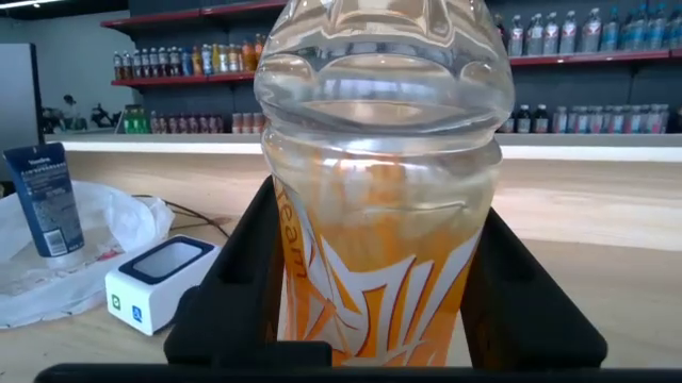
[INFO] point (604,282) distance from viewpoint: 18.7 inches
[INFO] estimated depth of point (658,356): 13.5 inches
[INFO] point (255,267) camera depth: 3.4 inches
[INFO] straight-line distance point (174,84) to point (255,267): 96.3 inches
[INFO] camera range to point (187,351): 2.5 inches
